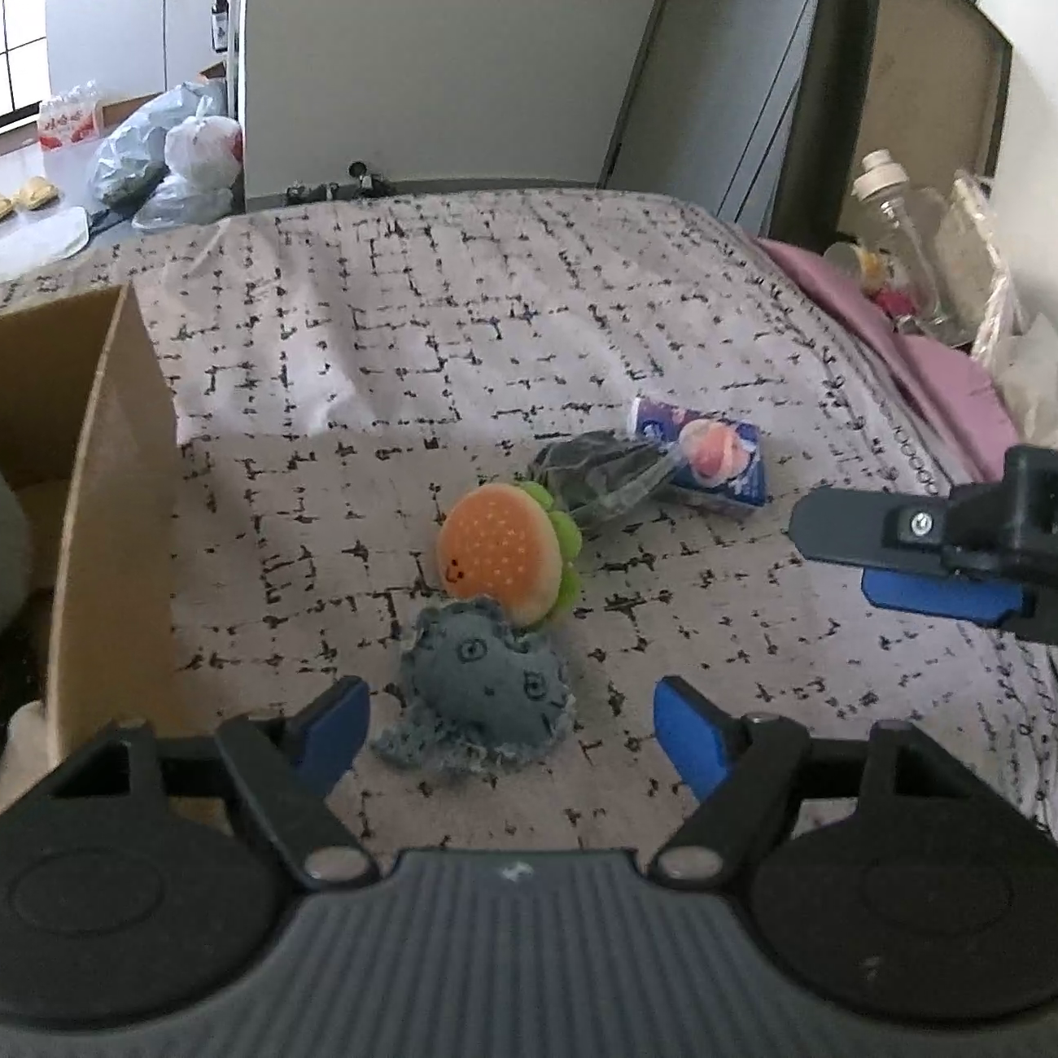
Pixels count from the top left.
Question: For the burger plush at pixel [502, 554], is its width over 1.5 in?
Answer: yes

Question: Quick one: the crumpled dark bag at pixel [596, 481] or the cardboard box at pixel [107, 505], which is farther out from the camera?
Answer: crumpled dark bag

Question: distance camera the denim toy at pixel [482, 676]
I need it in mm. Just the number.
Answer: 201

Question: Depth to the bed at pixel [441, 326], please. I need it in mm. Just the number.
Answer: 343

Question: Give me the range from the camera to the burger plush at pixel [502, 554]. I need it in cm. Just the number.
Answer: 22.4

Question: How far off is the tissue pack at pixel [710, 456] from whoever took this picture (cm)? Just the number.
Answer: 29.0

